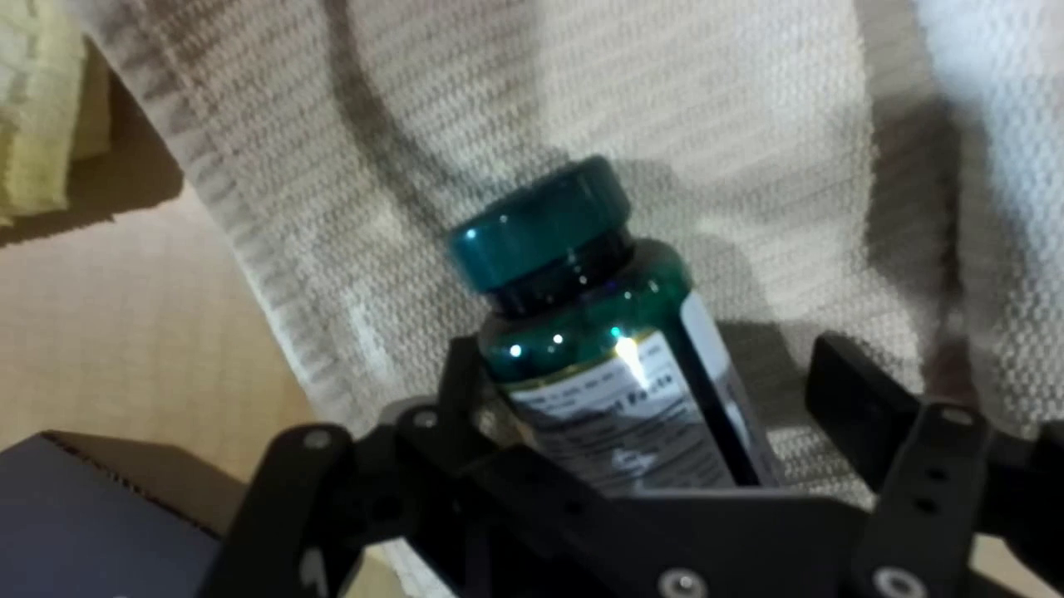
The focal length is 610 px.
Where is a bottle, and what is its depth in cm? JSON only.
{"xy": [608, 362], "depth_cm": 12.1}
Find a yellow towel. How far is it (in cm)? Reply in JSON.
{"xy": [42, 44], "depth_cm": 14.1}
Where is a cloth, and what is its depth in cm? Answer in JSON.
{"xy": [352, 115], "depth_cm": 15.1}
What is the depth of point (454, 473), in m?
0.10
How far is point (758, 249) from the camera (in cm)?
16.0
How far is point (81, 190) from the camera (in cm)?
16.0
